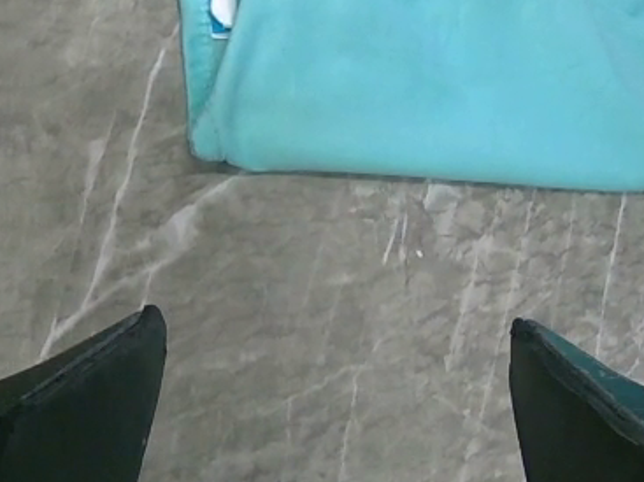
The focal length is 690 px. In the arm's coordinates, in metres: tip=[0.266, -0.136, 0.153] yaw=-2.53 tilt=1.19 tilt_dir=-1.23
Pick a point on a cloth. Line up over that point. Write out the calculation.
Cloth: at (499, 4)
Spot straight below the gripper: (143, 361)
Gap right in the picture ≈ 0.177 m
Gap up in the picture ≈ 0.207 m
Picture right, in the arm's axes = (cos(yaw), sin(yaw)) = (cos(-2.53), sin(-2.53)) = (-0.819, -0.574)
Picture up, in the arm's axes = (-sin(yaw), cos(yaw)) = (0.574, -0.819)
Move = gap right * picture right + gap up * picture up = 0.177 * (-0.819, -0.574) + 0.207 * (0.574, -0.819) = (-0.026, -0.271) m
Target = tip + move = (0.266, -0.136) + (-0.026, -0.271) = (0.240, -0.407) m
Distance to move = sqrt((-0.026)^2 + (-0.271)^2) = 0.272 m
Already lined up (within 0.02 m)? 0.272 >= 0.02, so no
